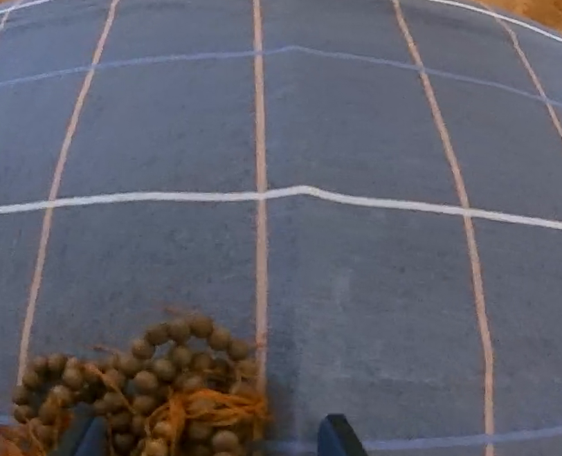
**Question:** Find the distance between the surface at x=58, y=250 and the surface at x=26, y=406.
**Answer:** 2.5 in.

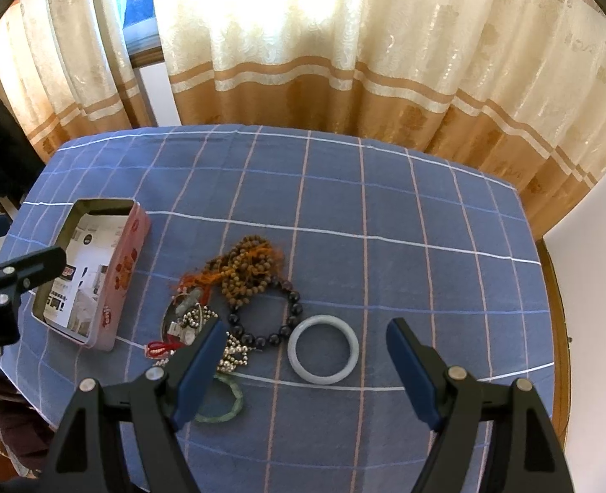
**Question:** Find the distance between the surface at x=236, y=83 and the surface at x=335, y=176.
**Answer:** 19.0 in.

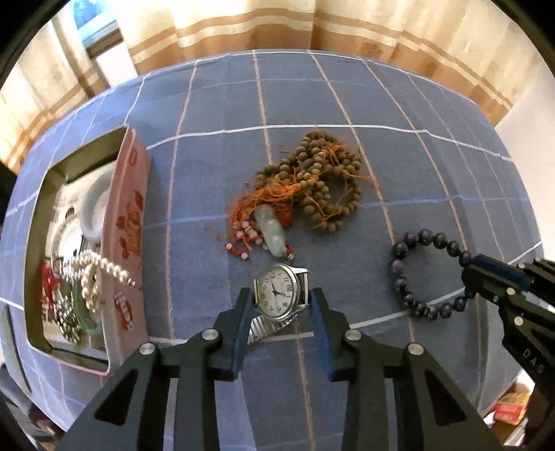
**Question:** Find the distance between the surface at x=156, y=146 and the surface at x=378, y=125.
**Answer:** 9.5 in.

